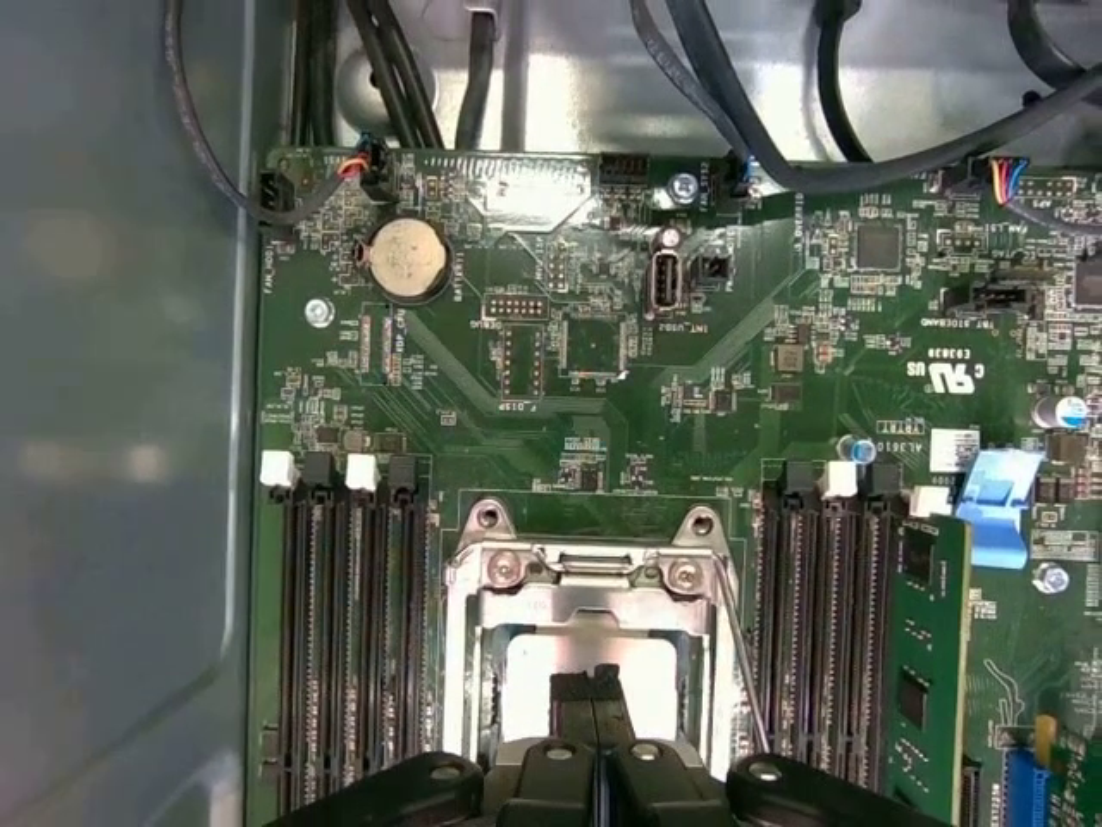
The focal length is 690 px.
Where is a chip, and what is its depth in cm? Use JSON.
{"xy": [879, 240], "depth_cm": 17.8}
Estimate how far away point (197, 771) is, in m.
0.161
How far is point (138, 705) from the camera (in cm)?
13.6
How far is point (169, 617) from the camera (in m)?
0.147
